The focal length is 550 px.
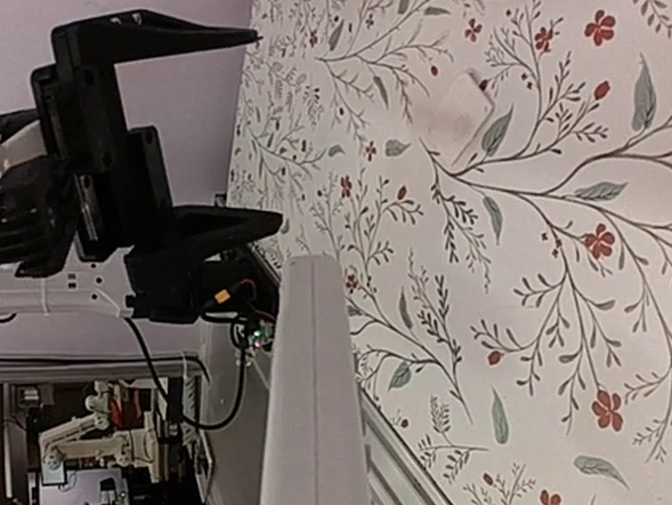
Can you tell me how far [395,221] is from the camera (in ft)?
1.23

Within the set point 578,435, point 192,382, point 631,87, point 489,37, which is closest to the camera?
point 631,87

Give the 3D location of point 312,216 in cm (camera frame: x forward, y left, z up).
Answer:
(50.0, 2.2, 3.3)

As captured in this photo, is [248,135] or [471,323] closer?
[471,323]

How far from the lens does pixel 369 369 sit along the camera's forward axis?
15.81 inches

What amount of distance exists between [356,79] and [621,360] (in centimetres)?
29.9

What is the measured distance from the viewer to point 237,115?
724 millimetres

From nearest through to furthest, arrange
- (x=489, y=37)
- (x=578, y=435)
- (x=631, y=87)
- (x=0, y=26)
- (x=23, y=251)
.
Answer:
1. (x=23, y=251)
2. (x=631, y=87)
3. (x=578, y=435)
4. (x=489, y=37)
5. (x=0, y=26)

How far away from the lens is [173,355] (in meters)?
0.90

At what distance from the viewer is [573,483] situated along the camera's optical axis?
22.6cm

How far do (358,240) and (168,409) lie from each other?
789 millimetres

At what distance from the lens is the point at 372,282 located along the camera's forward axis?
39.9cm

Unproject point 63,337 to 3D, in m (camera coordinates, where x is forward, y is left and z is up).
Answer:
(0.792, 0.437, -0.137)

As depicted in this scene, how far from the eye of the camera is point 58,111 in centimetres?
21.8

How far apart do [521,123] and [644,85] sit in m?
0.08

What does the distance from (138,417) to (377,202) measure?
130.8 centimetres

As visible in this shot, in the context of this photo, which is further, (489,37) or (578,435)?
(489,37)

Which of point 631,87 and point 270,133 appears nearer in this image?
point 631,87

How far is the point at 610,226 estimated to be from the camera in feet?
0.71

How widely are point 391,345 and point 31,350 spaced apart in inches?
26.41

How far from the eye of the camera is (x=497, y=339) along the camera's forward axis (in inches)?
11.05

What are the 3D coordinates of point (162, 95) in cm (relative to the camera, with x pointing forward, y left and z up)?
(71.6, 24.2, 22.1)

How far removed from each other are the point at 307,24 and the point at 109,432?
1256 millimetres
